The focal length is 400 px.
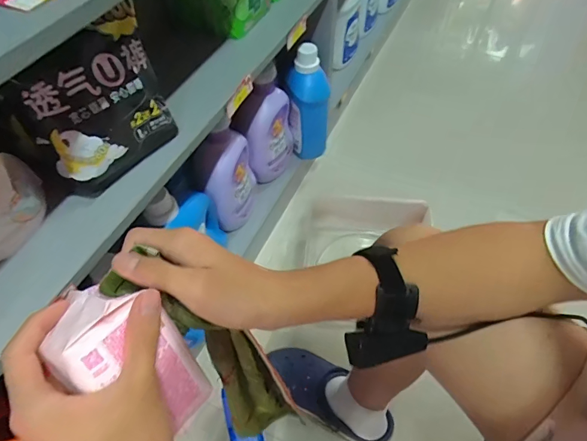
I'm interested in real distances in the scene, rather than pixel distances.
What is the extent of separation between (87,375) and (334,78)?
1427mm

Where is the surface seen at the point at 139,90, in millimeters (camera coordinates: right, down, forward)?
(-198, -166, 516)

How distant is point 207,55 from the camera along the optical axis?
836 millimetres

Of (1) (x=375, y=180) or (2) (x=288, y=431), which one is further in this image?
(1) (x=375, y=180)

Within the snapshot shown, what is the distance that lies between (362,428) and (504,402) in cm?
44.2

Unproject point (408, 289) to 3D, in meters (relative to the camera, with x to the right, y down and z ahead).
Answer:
(0.095, 0.057, 0.331)

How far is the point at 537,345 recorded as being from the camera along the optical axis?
39.0 centimetres

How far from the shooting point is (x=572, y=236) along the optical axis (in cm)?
33.6

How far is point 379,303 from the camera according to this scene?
1.110ft

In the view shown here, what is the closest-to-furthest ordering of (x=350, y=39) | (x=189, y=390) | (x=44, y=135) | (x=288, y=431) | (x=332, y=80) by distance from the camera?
(x=189, y=390) < (x=44, y=135) < (x=288, y=431) < (x=350, y=39) < (x=332, y=80)

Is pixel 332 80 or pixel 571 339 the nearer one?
pixel 571 339

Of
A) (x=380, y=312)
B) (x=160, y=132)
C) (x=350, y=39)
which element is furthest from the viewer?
(x=350, y=39)

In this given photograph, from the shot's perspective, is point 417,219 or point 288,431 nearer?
point 288,431

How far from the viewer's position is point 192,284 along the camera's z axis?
0.949 ft

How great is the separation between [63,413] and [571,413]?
16.88 inches

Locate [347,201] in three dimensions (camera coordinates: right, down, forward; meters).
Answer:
(0.137, -0.049, 1.023)

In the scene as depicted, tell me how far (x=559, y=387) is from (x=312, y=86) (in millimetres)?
824

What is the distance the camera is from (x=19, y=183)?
0.468 m

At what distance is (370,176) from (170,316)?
1308mm

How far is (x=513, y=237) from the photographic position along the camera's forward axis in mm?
371

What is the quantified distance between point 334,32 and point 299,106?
34.9cm

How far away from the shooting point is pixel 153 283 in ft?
0.962

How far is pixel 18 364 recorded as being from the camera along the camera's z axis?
0.258 m
